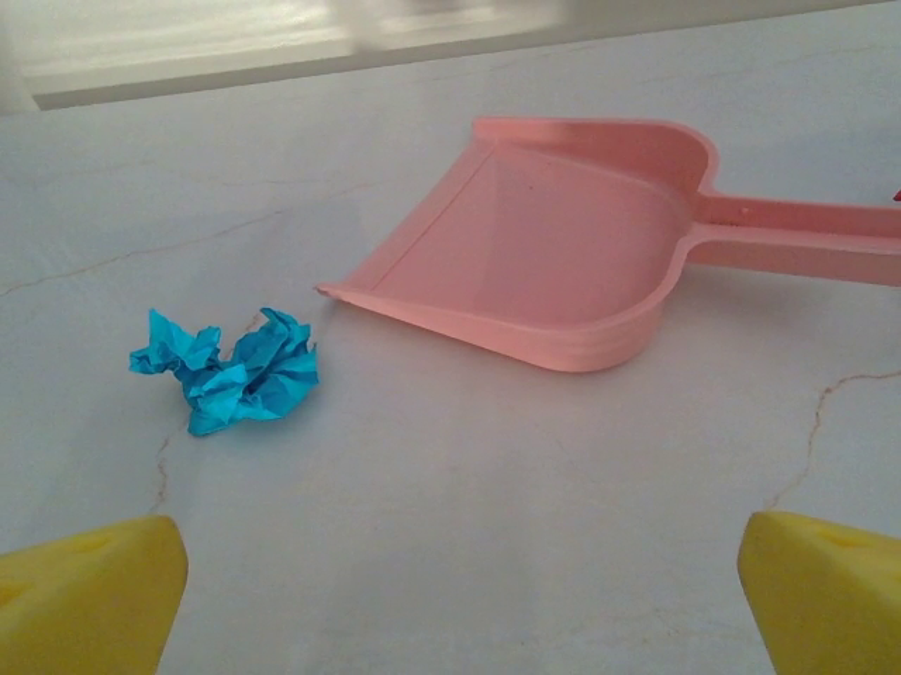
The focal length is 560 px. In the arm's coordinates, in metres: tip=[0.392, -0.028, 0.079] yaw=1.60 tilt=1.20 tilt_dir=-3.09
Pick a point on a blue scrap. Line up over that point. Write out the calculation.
Blue scrap: at (232, 367)
Going straight down, the gripper lands at: (476, 644)
Error right in the image ≈ -0.071 m
Error up in the image ≈ 0.070 m
Image right, in the arm's axes = (cos(yaw), sin(yaw)) = (cos(1.60), sin(1.60)) = (-0.029, 1.000)
Image up, in the arm's axes = (-sin(yaw), cos(yaw)) = (-1.000, -0.029)
Move = error right · image right + error up · image up = -0.071 · (-0.029, 1.000) + 0.070 · (-1.000, -0.029) = (-0.068, -0.073) m
New position = tip + move = (0.392, -0.028) + (-0.068, -0.073) = (0.324, -0.101) m
Distance to move = √((-0.068)² + (-0.073)²) = 0.100 m
Lined up before the move (within 0.02 m)? 0.100 ≥ 0.02, so no
